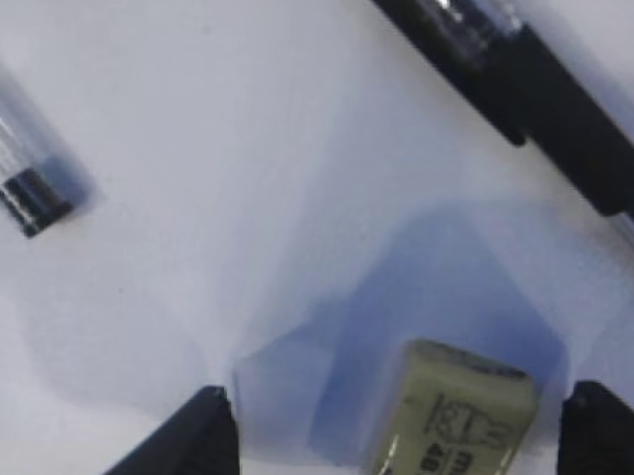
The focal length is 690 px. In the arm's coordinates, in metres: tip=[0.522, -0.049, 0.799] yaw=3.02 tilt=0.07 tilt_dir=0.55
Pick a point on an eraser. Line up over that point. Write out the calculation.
Eraser: pixel (446, 447)
Spot straight below the gripper: (393, 403)
Gap right in the picture: about 0.009 m
Gap up in the picture: about -0.002 m
Picture right, in the arm's axes = (cos(yaw), sin(yaw)) = (cos(3.02), sin(3.02)) = (-0.993, 0.121)
Picture up, in the arm's axes = (-sin(yaw), cos(yaw)) = (-0.121, -0.993)
Move = gap right * picture right + gap up * picture up = 0.009 * (-0.993, 0.121) + (-0.002) * (-0.121, -0.993) = (-0.009, 0.003) m
Target = tip + move = (0.522, -0.049) + (-0.009, 0.003) = (0.513, -0.046) m
Distance to move = sqrt((-0.009)^2 + 0.003^2) = 0.009 m
Already lined up (within 0.02 m)? 0.009 < 0.02, so yes
